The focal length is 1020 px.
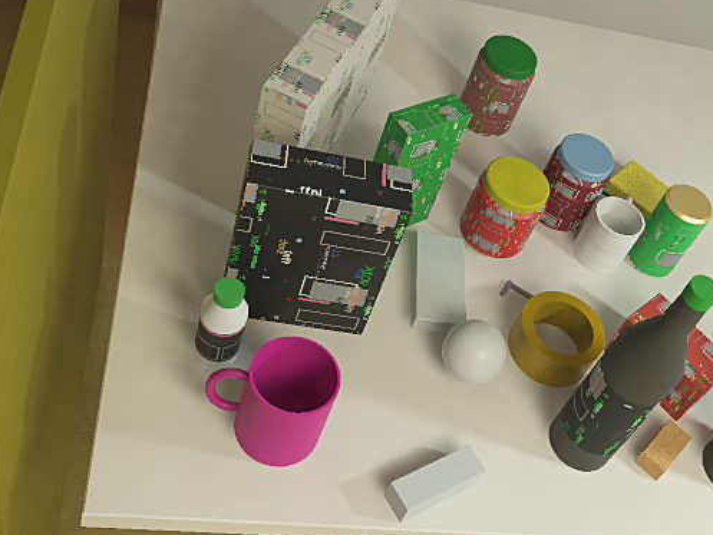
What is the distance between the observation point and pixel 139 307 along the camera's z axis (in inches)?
44.34

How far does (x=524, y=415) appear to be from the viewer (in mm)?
1151

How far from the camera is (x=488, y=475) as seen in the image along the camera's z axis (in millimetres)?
1094

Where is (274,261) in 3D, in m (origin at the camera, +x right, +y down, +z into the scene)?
(-0.084, -0.006, 1.066)

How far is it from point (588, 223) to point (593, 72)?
1.257 ft

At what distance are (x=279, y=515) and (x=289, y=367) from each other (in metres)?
0.15

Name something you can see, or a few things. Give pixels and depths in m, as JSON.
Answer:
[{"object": "box", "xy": [332, 62], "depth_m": 1.113}, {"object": "mug", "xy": [289, 387], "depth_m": 1.090}, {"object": "bottle", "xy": [221, 324], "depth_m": 1.037}]

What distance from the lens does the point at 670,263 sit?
1.30m

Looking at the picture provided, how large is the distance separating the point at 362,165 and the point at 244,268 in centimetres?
16.9

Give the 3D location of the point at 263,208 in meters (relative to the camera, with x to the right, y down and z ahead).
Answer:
(-0.090, -0.057, 1.001)

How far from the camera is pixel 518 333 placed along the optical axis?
3.860 ft

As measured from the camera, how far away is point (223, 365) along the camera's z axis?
1.10 metres

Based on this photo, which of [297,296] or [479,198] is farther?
[479,198]

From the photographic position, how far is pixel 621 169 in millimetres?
1399

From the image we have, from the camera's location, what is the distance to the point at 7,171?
733mm

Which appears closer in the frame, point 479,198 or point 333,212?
point 333,212

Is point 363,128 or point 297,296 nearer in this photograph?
point 297,296

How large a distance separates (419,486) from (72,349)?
75.4 cm
